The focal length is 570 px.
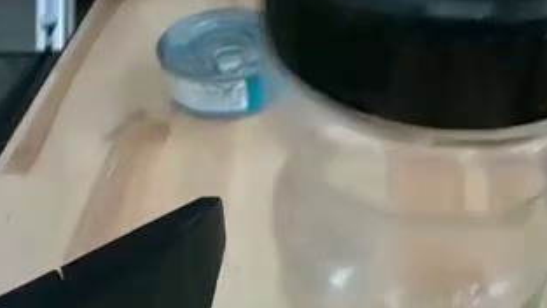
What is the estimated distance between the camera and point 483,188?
95 mm

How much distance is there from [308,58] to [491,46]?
0.098 feet

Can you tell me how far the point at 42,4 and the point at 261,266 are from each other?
0.949 ft

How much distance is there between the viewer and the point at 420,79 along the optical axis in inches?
3.17

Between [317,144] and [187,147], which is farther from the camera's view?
[187,147]

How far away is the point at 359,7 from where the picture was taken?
0.259 feet

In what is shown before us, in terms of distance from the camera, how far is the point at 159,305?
0.282 ft

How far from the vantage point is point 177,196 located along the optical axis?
33.5 centimetres

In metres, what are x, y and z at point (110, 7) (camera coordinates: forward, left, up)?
(0.497, 0.131, 0.121)

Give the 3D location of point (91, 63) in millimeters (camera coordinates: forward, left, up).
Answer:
(440, 128, 66)

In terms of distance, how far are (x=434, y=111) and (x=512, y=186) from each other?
25 mm

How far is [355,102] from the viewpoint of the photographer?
0.09 m

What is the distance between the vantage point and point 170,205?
330 millimetres

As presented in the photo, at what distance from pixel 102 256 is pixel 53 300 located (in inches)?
0.48

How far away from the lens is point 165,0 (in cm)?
50.1

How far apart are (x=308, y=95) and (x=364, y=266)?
4.5 centimetres

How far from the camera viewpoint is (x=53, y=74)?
17.02 inches

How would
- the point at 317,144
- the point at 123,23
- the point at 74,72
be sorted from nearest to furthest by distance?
the point at 317,144 < the point at 74,72 < the point at 123,23

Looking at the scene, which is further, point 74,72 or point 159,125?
point 74,72

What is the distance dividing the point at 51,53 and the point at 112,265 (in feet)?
1.34

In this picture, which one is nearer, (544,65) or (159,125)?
(544,65)

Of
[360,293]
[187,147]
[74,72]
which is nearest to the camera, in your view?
[360,293]

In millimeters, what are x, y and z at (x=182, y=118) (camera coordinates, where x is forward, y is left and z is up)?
(385, 57, 24)
